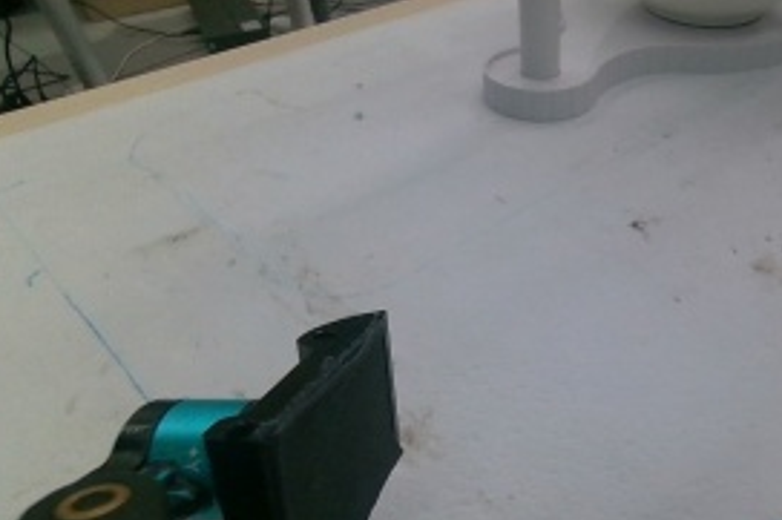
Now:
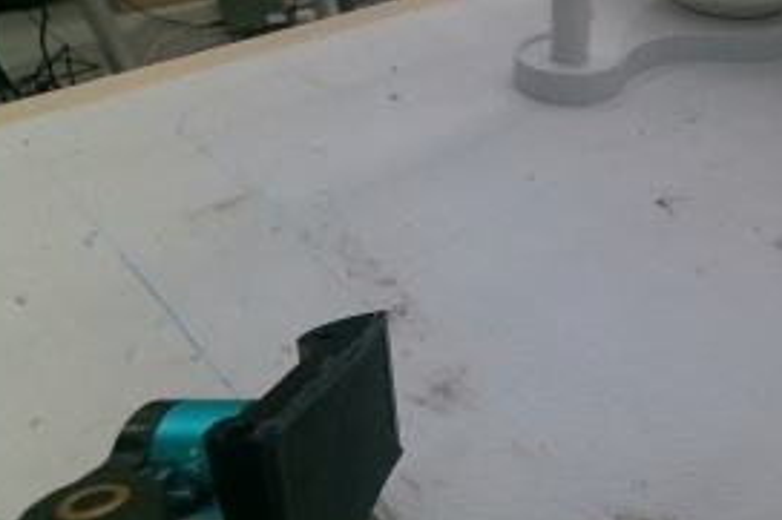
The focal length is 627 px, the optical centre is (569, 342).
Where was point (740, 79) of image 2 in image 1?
[715, 91]
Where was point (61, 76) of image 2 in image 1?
[29, 87]
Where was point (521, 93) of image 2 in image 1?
[491, 110]
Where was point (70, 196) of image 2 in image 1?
[12, 231]
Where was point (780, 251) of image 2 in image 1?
[759, 274]
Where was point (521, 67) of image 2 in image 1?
[490, 83]
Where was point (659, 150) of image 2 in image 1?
[633, 169]
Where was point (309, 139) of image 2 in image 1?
[269, 164]
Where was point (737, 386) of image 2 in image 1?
[715, 423]
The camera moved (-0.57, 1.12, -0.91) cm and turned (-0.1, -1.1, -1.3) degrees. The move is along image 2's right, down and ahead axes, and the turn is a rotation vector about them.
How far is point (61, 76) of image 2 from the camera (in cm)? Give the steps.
Same point in image 1: (29, 87)
Lens distortion: small
Corrected for the turn = (29, 87) rotated by (0.1, 1.1, 1.3) degrees = (55, 78)
Parallax in x = 55 - 61 = -6 px, too small to triangulate
Estimated depth ~ 148.2 cm
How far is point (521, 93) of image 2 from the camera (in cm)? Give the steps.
Same point in image 1: (491, 110)
Lens distortion: small
Corrected for the turn = (491, 110) rotated by (0.1, 1.1, 1.3) degrees = (508, 108)
Parallax in y = 108 - 93 = 15 px
Pixels from centre = 108 - 342 = -234 px
Depth = (focal length * move down - pixels from centre * move ahead) / parallax = (627 * 1.12 - (-234) * (-0.91)) / 15 = (702.24 - 212.94) / 15 = 489.3 / 15 = 32.6 cm
